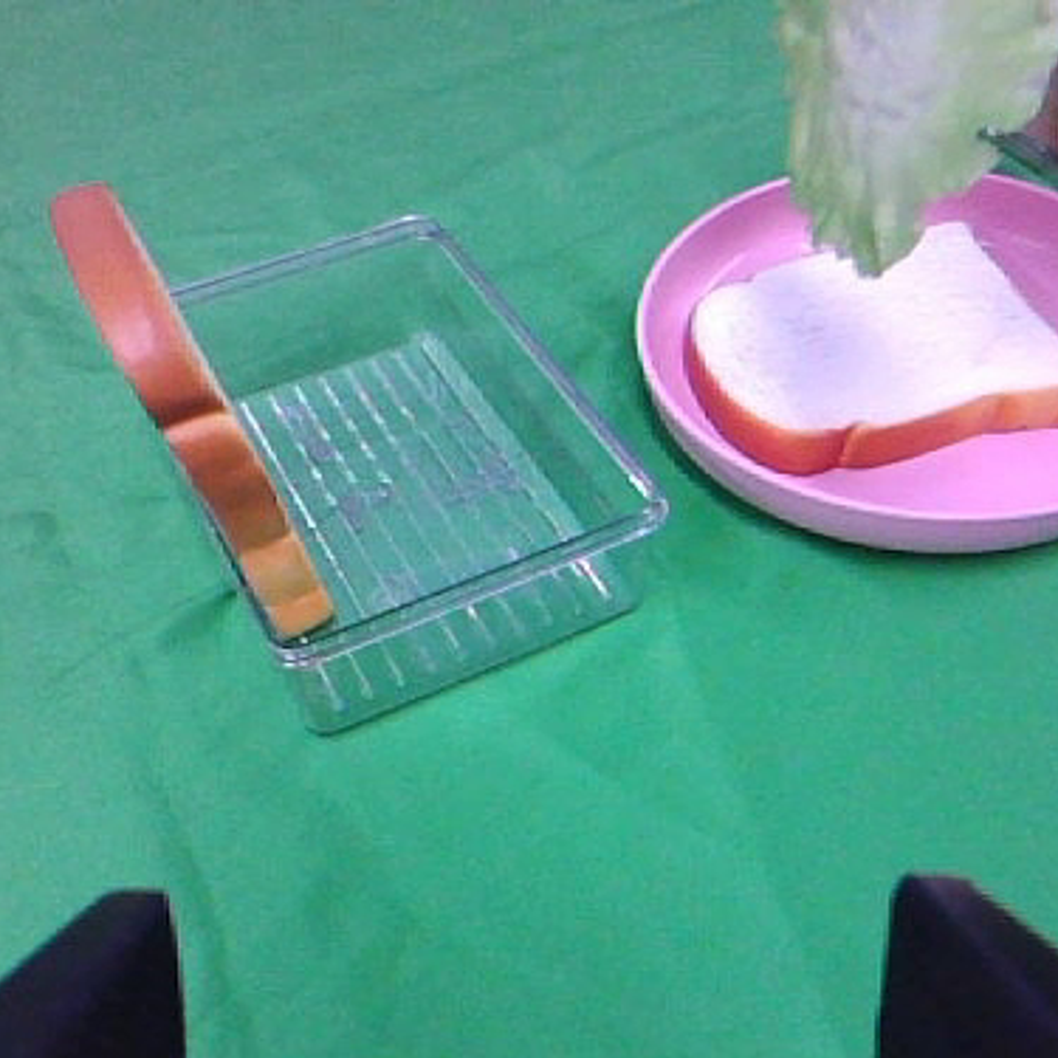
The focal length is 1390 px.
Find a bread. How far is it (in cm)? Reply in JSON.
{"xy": [822, 368], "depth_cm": 51.3}
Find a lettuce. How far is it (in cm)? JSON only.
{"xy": [898, 83], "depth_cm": 39.8}
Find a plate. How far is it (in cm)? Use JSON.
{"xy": [997, 492], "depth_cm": 49.6}
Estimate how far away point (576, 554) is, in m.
0.431
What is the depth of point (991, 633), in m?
0.460
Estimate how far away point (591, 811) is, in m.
0.421
